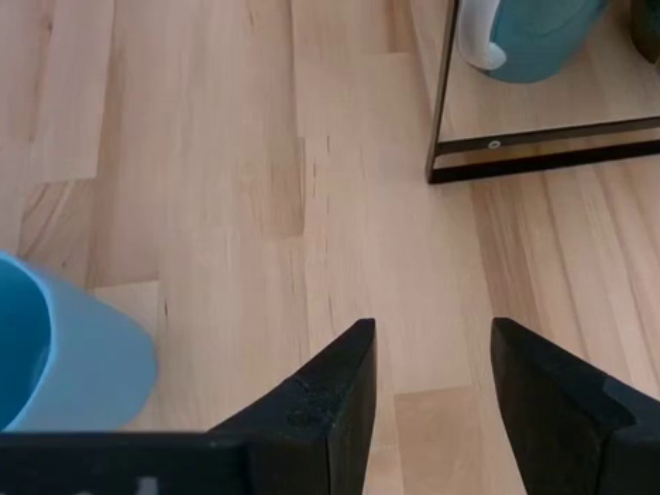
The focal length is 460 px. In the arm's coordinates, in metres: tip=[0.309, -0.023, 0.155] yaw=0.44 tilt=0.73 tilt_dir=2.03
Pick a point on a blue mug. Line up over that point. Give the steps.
Blue mug: pixel (33, 346)
Spot straight below the gripper: (420, 393)
Error right in the image ≈ -0.221 m
Error up in the image ≈ 0.023 m
Image right, in the arm's axes = (cos(yaw), sin(yaw)) = (cos(0.44), sin(0.44)) = (0.905, 0.426)
Image up, in the arm's axes = (-sin(yaw), cos(yaw)) = (-0.426, 0.905)
Move = error right · image right + error up · image up = -0.221 · (0.905, 0.426) + 0.023 · (-0.426, 0.905) = (-0.210, -0.073) m
Target = tip + move = (0.309, -0.023) + (-0.210, -0.073) = (0.099, -0.096) m
Length of the move = √((-0.210)² + (-0.073)²) = 0.222 m
Lined up to begin with (within 0.02 m)? 0.222 ≥ 0.02, so no
